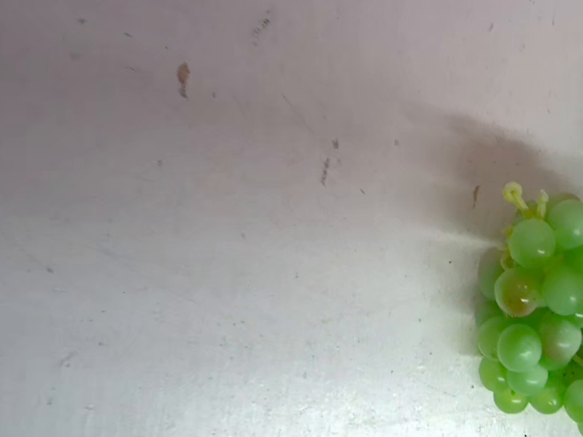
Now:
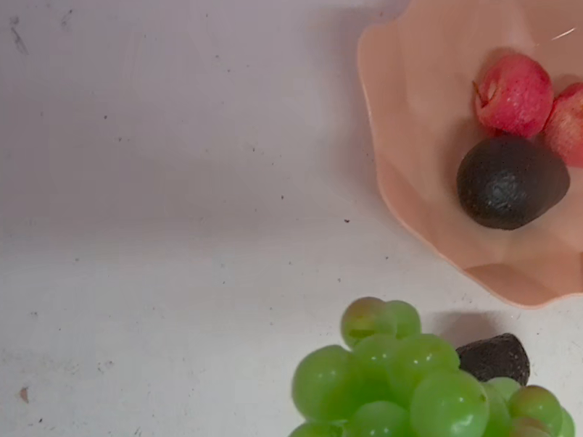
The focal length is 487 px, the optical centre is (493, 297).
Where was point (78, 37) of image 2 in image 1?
out of view
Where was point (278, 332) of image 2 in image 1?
out of view
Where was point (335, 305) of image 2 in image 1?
out of view
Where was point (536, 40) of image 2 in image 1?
out of view
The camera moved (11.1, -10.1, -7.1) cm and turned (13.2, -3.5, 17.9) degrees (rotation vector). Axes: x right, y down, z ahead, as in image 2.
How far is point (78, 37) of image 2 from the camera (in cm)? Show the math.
Same point in image 1: out of view, so can't triangulate
Estimated depth ≈ 30.2 cm
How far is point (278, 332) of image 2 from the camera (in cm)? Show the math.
Same point in image 1: out of view, so can't triangulate
Estimated depth ≈ 31.5 cm
